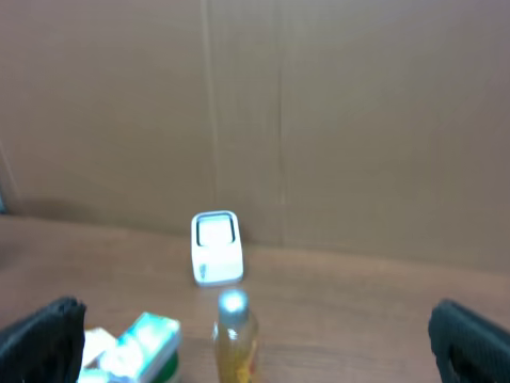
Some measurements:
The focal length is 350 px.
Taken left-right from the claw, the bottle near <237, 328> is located 29 millimetres left.
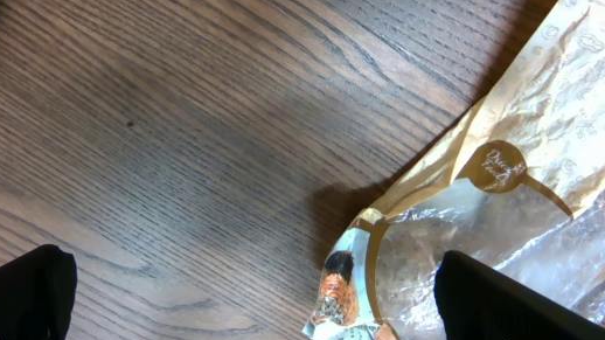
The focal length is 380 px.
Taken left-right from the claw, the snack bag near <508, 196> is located 109 millimetres right.
